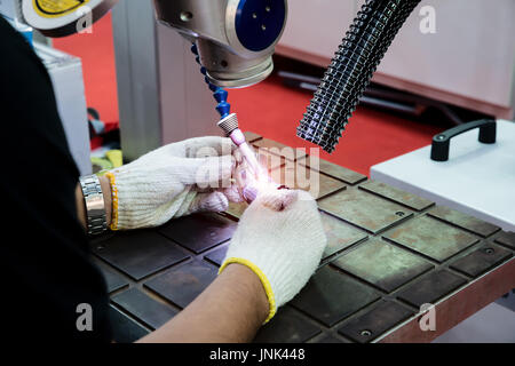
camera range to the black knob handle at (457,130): 5.1 feet
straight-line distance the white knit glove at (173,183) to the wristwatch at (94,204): 0.4 feet
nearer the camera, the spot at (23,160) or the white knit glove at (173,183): the spot at (23,160)
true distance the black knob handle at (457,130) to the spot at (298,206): 1.4 feet
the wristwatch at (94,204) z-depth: 4.3 feet
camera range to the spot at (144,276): 4.0 feet
